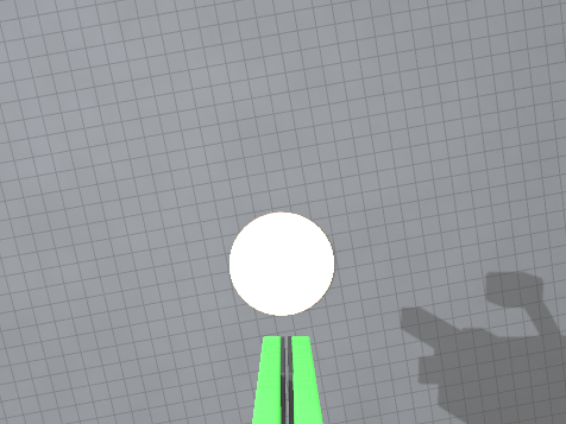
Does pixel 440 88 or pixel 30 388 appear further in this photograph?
pixel 30 388

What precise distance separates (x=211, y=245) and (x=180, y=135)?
0.349 ft

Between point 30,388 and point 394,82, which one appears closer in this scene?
point 394,82

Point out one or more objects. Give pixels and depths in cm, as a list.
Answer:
- coaster (281, 264): 34.9 cm

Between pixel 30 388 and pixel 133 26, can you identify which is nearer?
pixel 133 26

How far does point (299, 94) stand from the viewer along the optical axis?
338 millimetres

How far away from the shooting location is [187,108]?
0.338 metres

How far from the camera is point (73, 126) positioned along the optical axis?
13.30 inches

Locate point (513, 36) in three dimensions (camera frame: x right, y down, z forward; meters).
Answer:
(0.213, -0.163, 0.336)

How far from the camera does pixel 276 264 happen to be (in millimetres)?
349

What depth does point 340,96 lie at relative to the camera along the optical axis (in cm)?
33.9

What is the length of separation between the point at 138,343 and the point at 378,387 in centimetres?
24.2

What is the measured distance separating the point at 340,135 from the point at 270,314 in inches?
7.20

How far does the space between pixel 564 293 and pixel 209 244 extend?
353 millimetres

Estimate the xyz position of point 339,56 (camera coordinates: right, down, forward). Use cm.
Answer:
(5.2, -14.3, 33.5)

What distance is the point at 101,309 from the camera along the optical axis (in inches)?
13.97

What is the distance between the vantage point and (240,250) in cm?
34.7

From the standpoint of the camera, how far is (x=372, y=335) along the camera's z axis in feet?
1.188
